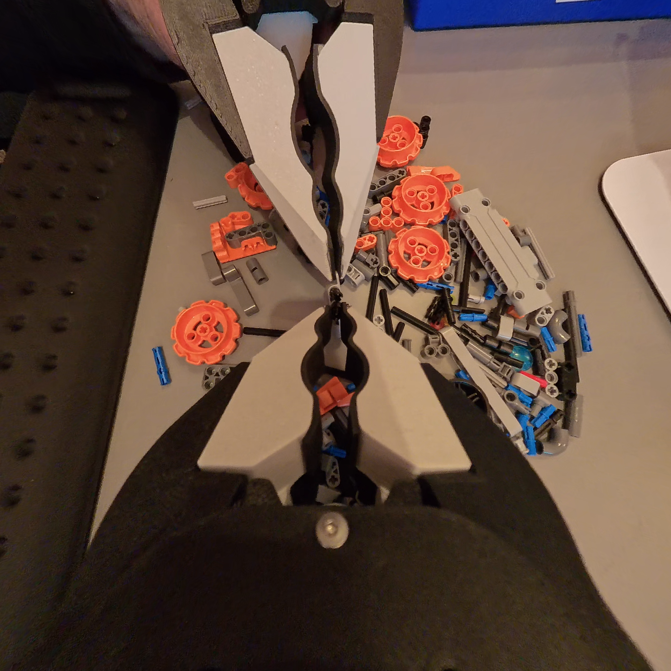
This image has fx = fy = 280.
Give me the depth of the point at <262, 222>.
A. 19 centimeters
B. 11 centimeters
A
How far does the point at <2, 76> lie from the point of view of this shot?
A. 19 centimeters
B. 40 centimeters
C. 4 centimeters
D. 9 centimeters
A
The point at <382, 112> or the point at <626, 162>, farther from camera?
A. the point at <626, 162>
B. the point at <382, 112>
A
